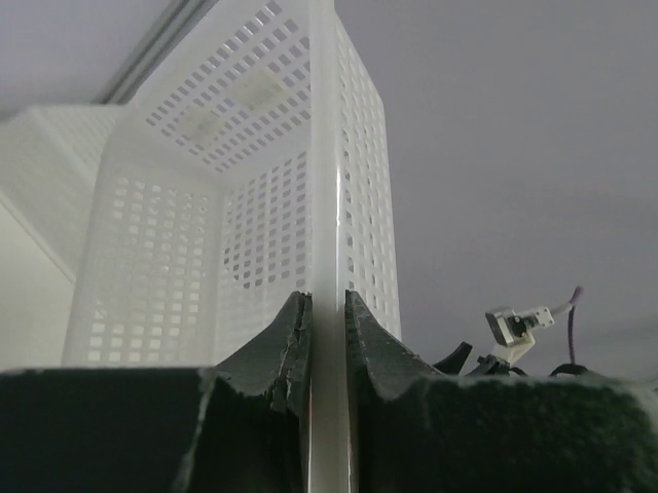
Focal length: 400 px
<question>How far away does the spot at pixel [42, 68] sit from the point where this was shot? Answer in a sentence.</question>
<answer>I'd estimate 560 millimeters.</answer>
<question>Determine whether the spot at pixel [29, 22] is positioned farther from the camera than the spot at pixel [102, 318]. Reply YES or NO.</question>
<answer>YES.</answer>
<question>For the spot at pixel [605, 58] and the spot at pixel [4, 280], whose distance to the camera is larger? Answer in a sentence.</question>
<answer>The spot at pixel [605, 58] is deeper.</answer>
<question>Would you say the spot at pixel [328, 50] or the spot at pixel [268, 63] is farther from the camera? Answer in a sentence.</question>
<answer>I'd go with the spot at pixel [268, 63].</answer>
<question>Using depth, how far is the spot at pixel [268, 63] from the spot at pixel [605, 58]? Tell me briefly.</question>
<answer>549 millimeters or so.</answer>
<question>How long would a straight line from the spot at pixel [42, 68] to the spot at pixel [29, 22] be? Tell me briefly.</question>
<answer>~88 millimeters</answer>
